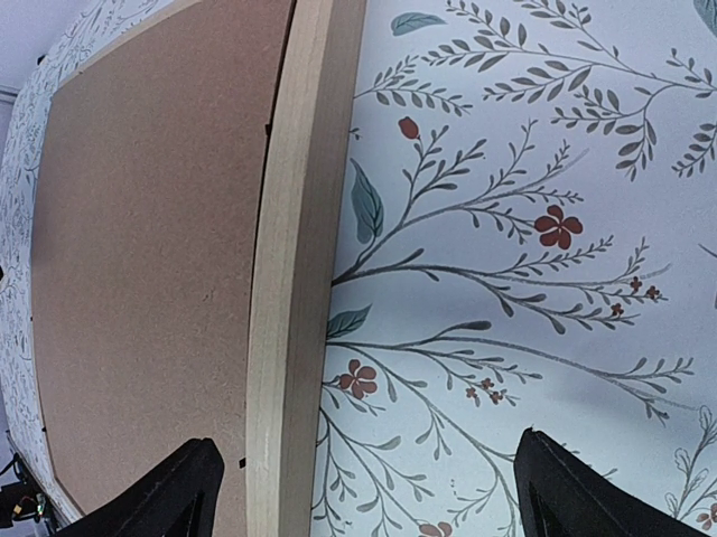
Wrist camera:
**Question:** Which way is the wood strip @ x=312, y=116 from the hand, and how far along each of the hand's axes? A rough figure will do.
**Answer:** About 1 inch to the left, 3 inches up and 3 inches forward.

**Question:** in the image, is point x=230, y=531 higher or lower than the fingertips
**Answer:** Point x=230, y=531 is lower in the image.

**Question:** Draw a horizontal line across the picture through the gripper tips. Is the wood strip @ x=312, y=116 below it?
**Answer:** No.

